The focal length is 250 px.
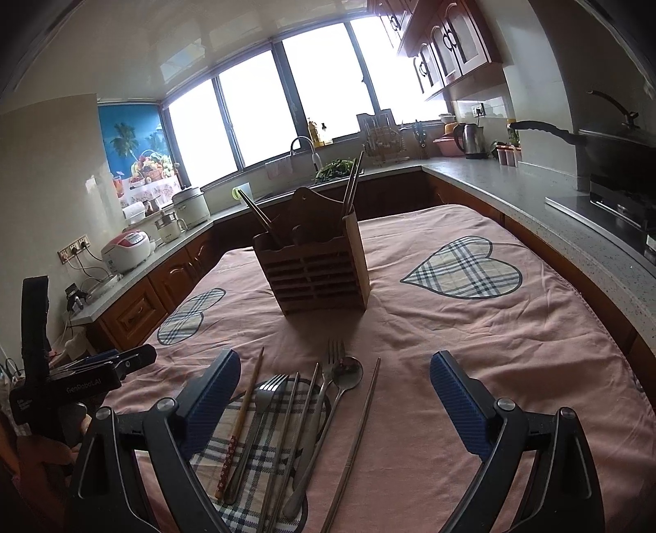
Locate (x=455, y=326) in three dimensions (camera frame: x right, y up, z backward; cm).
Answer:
(15.1, -5.5, -28.4)

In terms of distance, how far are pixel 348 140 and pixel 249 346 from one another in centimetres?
185.2

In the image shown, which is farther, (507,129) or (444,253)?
(507,129)

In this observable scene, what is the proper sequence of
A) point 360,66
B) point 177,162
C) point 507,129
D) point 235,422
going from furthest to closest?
point 177,162
point 360,66
point 507,129
point 235,422

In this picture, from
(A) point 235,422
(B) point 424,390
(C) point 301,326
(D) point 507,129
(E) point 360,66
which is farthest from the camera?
(E) point 360,66

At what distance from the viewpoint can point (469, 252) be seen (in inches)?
16.07

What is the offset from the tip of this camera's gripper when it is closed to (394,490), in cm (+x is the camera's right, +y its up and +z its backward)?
(4.7, -12.9, -1.6)

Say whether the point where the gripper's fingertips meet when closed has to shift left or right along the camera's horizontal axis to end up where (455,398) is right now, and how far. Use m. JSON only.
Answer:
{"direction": "right", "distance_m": 0.047}

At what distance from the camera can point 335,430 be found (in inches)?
8.40

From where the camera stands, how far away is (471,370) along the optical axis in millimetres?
215

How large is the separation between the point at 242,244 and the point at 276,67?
166.5 centimetres

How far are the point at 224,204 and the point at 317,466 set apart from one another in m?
2.37

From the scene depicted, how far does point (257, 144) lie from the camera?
202.2 centimetres

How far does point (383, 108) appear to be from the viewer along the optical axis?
1744 millimetres

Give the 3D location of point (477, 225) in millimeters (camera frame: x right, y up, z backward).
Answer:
(325, 126, -495)

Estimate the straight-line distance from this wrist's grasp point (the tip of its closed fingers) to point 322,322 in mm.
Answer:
242

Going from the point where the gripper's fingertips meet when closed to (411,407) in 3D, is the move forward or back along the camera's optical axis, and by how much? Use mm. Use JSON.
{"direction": "forward", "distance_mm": 82}

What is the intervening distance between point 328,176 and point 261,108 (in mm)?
1101

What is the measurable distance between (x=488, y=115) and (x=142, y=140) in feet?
9.26

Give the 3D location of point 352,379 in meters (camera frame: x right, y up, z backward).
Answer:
(0.020, -0.103, -0.254)

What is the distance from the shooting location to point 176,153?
2.03 metres

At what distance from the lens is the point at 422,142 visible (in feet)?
5.01

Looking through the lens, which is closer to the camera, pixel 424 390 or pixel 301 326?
pixel 424 390

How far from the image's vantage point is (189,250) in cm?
136.8

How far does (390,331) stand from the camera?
1.029ft

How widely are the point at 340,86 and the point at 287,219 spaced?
2046 millimetres

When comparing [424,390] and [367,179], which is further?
[367,179]
